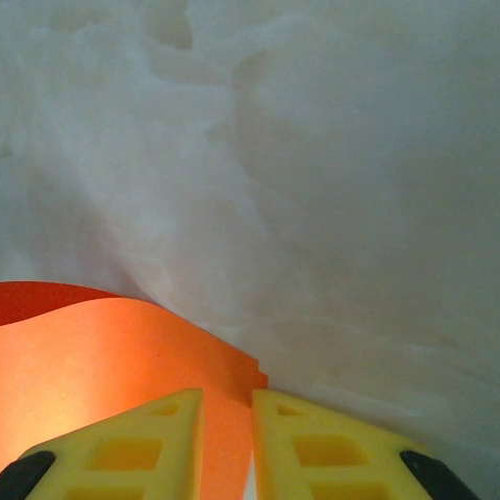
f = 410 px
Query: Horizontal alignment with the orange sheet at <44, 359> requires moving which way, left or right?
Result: Left.
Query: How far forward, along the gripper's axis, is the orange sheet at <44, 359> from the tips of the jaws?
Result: 0.8 cm.
